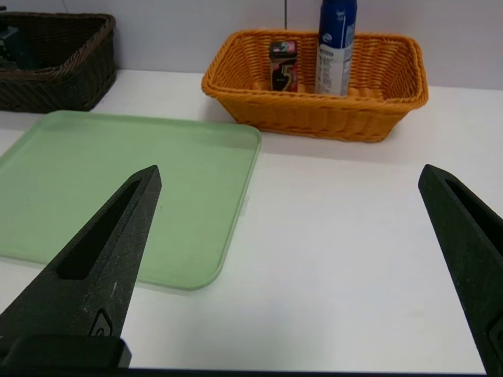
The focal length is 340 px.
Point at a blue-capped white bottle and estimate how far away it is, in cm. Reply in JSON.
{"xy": [325, 84], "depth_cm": 49.6}
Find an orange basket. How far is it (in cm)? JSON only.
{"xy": [358, 117], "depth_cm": 43.8}
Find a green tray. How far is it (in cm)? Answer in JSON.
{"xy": [15, 216], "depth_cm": 43.6}
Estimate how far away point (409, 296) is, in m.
0.33
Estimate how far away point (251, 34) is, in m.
0.56
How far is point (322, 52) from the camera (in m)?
0.46
